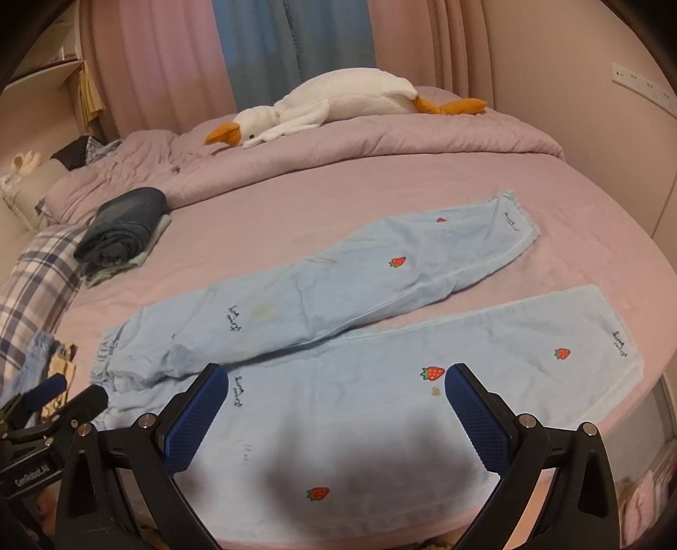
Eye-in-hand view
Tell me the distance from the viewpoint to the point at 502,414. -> about 6.7cm
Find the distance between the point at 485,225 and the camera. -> about 34.3cm
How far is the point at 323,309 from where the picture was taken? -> about 24.2cm
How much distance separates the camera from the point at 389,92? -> about 60.7cm
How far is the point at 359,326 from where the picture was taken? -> about 25.7cm
